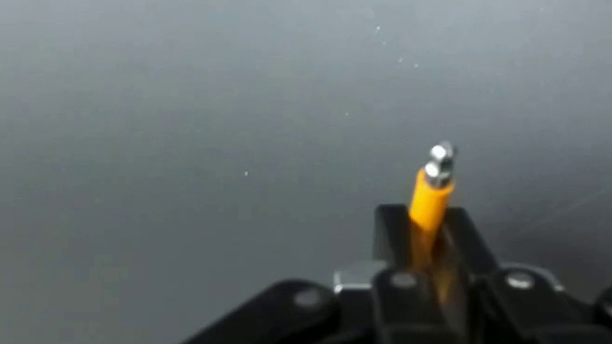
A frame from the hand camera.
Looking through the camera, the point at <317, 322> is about 0.116 metres away.
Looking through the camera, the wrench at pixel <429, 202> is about 0.155 metres away.
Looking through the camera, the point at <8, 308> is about 0.347 metres away.
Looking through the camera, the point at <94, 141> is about 0.313 metres away.
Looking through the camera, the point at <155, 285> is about 0.309 metres away.
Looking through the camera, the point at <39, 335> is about 0.341 metres away.
